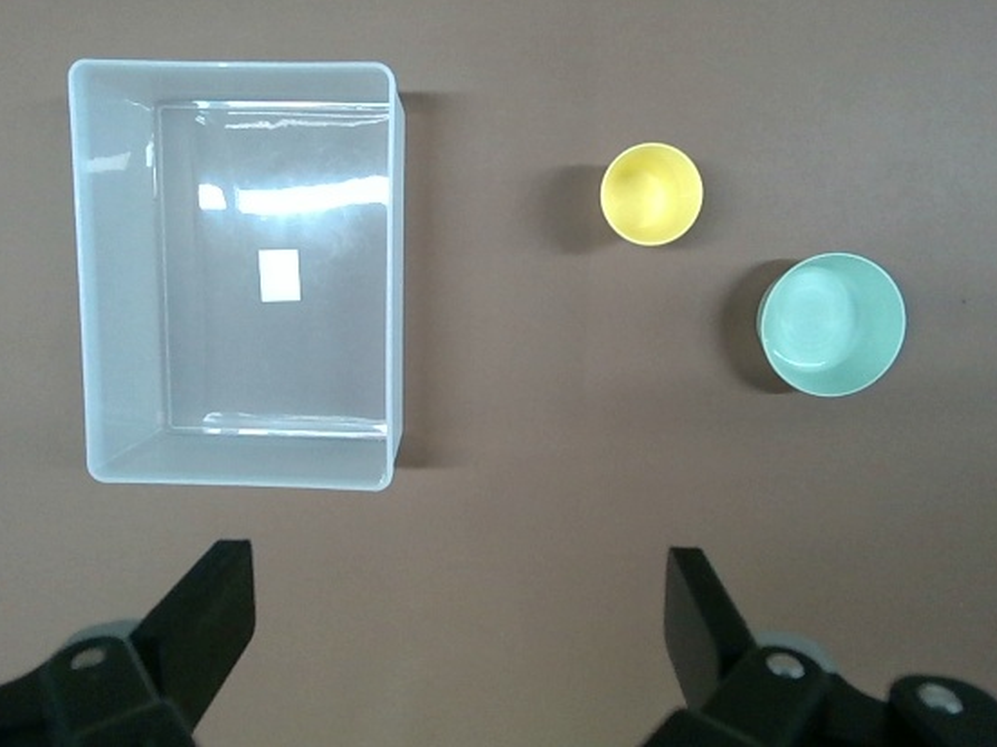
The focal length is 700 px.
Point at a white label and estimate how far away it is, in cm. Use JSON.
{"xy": [279, 284], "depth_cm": 62.3}
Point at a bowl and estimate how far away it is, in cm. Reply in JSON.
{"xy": [831, 321], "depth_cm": 61.8}
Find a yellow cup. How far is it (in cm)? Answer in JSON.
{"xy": [650, 190], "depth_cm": 60.7}
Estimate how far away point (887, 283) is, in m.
0.574
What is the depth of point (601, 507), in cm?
63.9
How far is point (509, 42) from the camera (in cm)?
59.9
